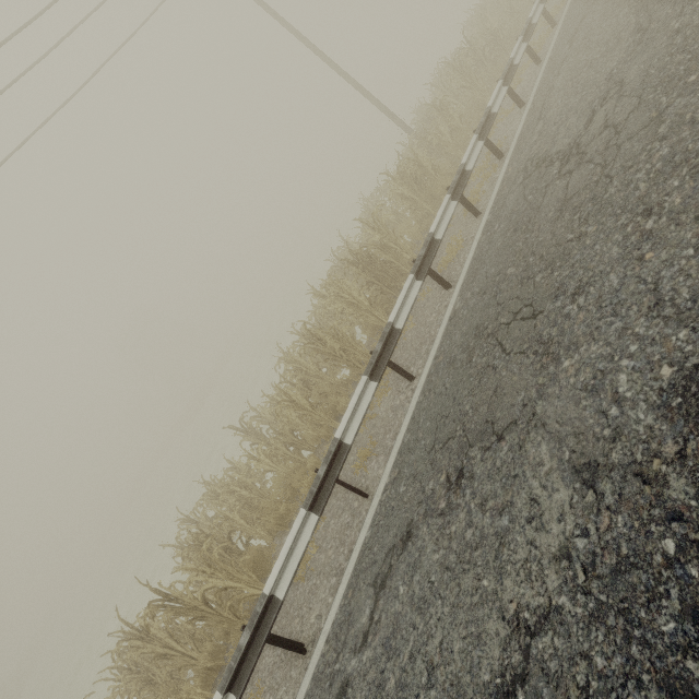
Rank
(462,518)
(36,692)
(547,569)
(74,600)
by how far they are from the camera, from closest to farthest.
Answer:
1. (547,569)
2. (462,518)
3. (36,692)
4. (74,600)

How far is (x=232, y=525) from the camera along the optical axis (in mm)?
7469

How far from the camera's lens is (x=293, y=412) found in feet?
27.0

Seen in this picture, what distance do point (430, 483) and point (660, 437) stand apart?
2.21m

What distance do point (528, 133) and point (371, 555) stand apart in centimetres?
830

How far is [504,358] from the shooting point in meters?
4.09

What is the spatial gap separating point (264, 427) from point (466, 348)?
12.2 metres

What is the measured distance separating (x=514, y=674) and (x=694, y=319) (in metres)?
2.81

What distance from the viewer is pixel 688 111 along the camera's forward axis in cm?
377

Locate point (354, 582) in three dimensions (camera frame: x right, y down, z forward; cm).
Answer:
(6, 281, 421)

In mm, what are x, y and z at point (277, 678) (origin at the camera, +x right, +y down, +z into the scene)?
(-955, 4394, 4664)

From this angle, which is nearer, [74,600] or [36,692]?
[36,692]

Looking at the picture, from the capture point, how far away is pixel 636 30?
570 cm

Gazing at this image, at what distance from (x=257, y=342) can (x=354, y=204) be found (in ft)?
59.3

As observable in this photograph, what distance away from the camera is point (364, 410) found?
16.8 ft

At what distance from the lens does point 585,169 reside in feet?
15.6

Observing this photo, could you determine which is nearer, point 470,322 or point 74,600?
point 470,322

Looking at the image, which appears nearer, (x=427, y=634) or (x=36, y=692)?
(x=427, y=634)

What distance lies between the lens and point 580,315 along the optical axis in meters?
3.49

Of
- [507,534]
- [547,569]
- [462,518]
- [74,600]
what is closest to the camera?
[547,569]
